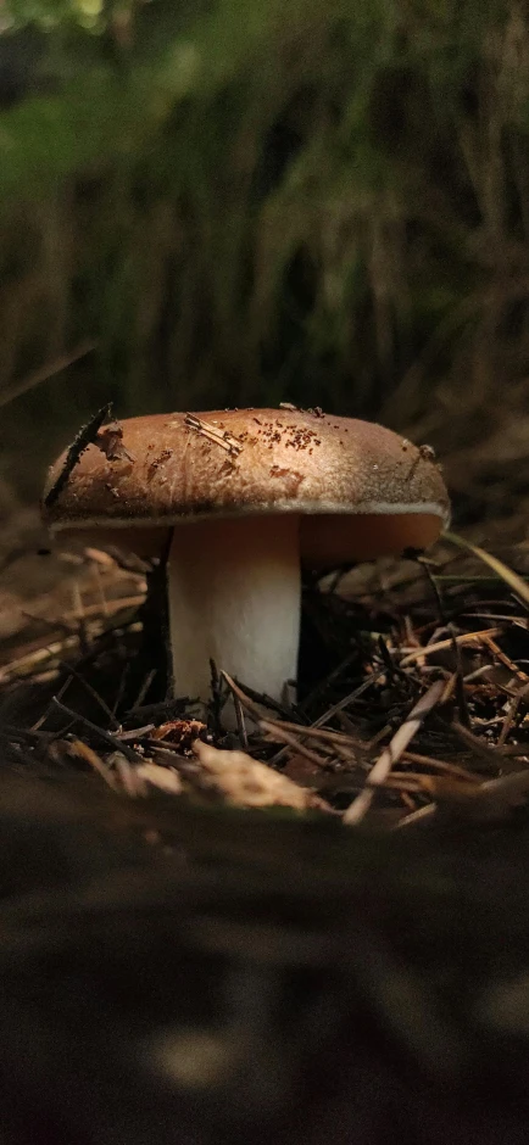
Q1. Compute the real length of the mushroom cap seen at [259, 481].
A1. Around 9.2 centimeters.

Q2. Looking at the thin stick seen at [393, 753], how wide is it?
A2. Around 0.4 centimeters.

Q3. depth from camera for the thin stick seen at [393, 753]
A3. Around 18.9 centimeters.

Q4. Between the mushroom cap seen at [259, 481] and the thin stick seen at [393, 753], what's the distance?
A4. Around 6.6 centimeters.

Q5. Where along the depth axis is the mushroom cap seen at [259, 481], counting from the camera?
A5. Around 21.0 centimeters.

